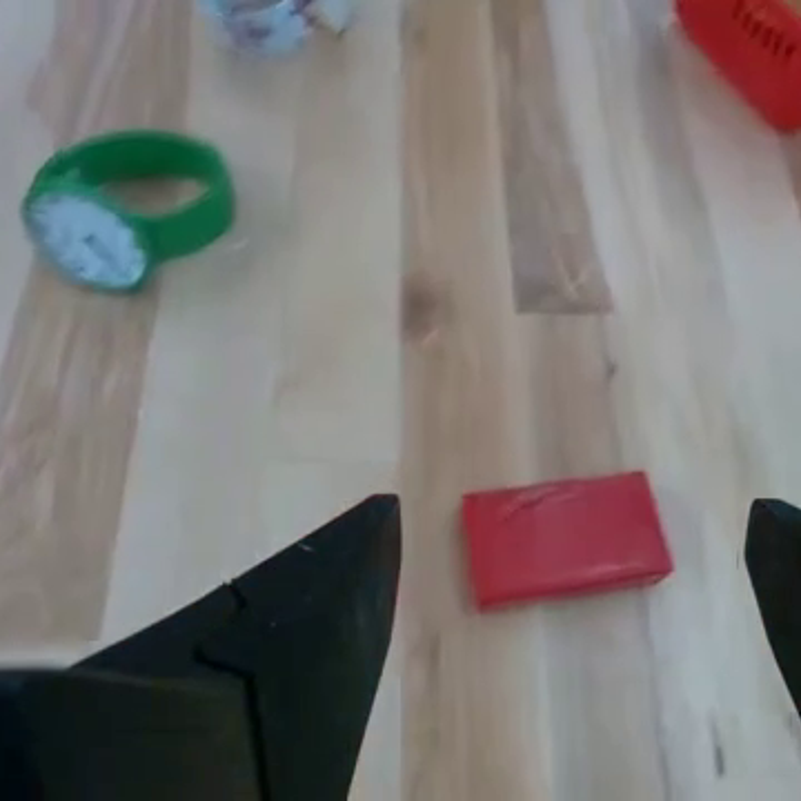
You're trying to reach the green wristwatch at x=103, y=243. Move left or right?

Left

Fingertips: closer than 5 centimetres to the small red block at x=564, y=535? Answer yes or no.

No

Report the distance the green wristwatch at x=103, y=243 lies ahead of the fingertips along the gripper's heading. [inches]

6.0 inches

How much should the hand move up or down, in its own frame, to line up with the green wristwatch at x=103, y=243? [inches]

Up by 0.8 inches

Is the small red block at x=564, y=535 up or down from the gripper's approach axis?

Down

